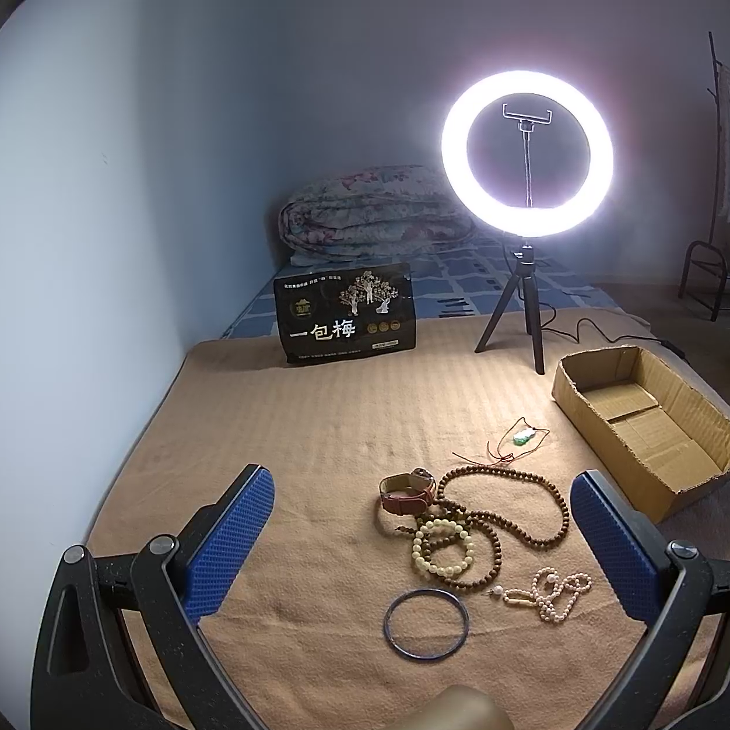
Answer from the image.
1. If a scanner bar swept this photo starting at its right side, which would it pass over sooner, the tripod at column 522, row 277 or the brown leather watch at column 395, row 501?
the tripod
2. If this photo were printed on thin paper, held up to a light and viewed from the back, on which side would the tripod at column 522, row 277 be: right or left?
left
